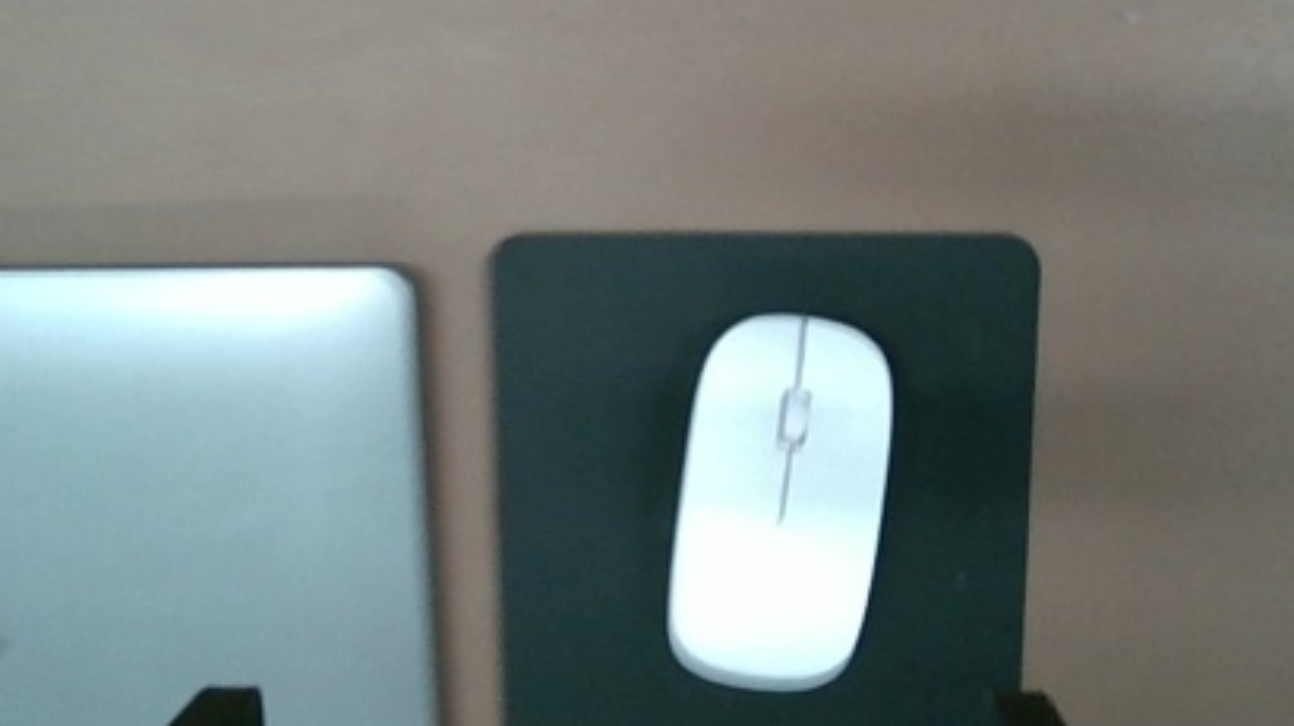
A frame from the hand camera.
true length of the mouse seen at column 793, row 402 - 0.114 m
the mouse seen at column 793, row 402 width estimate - 0.059 m
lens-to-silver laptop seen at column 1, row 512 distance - 0.371 m
